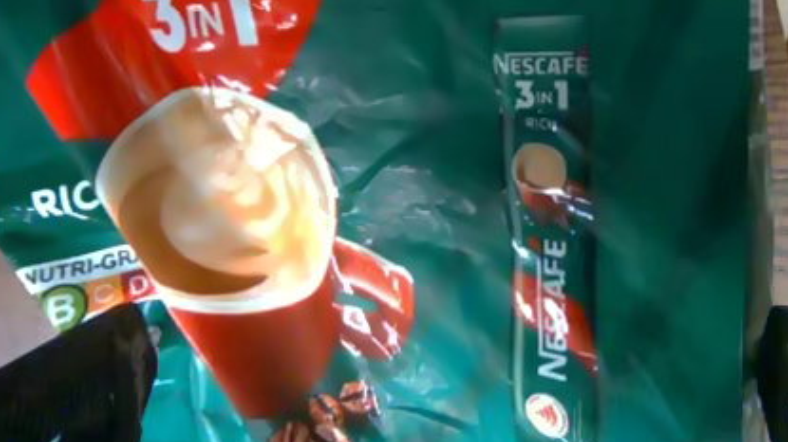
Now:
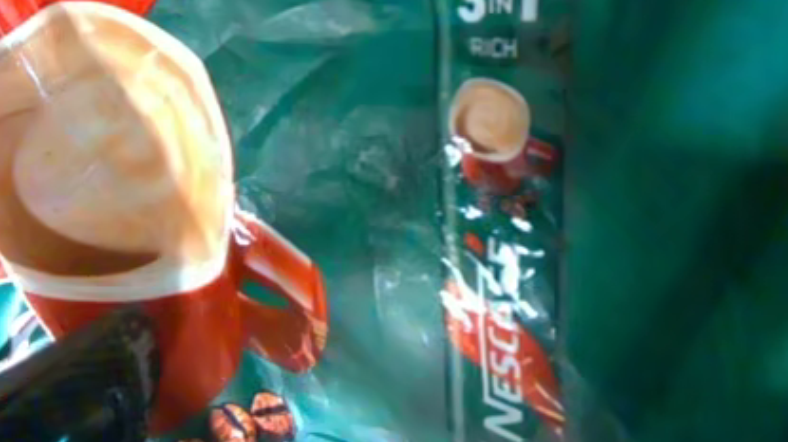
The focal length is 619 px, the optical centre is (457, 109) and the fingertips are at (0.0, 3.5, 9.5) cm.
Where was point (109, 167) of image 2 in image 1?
[230, 211]
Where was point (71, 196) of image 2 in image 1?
[201, 233]
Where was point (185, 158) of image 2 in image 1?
[291, 202]
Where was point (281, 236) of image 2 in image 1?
[376, 253]
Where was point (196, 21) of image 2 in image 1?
[309, 103]
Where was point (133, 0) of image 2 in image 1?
[258, 88]
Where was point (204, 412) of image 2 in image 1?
[304, 401]
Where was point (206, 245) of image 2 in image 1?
[305, 267]
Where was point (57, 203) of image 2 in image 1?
[191, 239]
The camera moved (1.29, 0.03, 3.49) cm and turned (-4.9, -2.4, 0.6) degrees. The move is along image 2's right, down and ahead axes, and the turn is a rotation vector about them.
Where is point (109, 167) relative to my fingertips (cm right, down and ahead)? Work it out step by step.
In image 1: (230, 211)
Lens distortion: small
With the camera's turn undone = (230, 211) rotated by (4.9, 2.4, -0.6) degrees = (262, 158)
Shift in x = 262 − 109 = 153 px
Pixels from centre = 262 − 457 = -195 px
Depth = (focal length × move right − pixels from centre × move ahead) ÷ shift = (619 × 1.29 − (-195) × 3.49) ÷ 153 = (798.51 − (-680.55)) ÷ 153 = 1479.06 ÷ 153 = 9.7 cm
Right of the camera = (x − centre x) × depth ÷ focal length = (109 − 457) × 9.7 ÷ 619 = -5.5 cm
Down from the camera = (y − centre y) × depth ÷ focal length = (167 − 109) × 9.7 ÷ 619 = 0.9 cm
Offset = (right, down, depth) − fingertips = (-5.5, 0.9, 9.7) − (0.0, 3.5, 9.5) = (-5.5, -2.6, 0.2) cm
If I closed now, would that point be between the fingertips? no
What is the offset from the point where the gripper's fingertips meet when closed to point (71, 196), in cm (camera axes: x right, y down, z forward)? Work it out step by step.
In image 1: (201, 233)
Lens distortion: small
With the camera's turn undone = (201, 233) rotated by (4.9, 2.4, -0.6) degrees = (235, 180)
Shift in x = 235 − 71 = 164 px
Pixels from centre = 235 − 457 = -222 px
Depth = (focal length × move right − pixels from centre × move ahead) ÷ shift = (619 × 1.29 − (-222) × 3.49) ÷ 164 = (798.51 − (-774.78)) ÷ 164 = 1573.29 ÷ 164 = 9.6 cm
Right of the camera = (x − centre x) × depth ÷ focal length = (71 − 457) × 9.6 ÷ 619 = -6.0 cm
Down from the camera = (y − centre y) × depth ÷ focal length = (196 − 109) × 9.6 ÷ 619 = 1.3 cm
Offset = (right, down, depth) − fingertips = (-6.0, 1.3, 9.6) − (0.0, 3.5, 9.5) = (-6.0, -2.2, 0.1) cm
If I closed now, would that point be between the fingertips? no
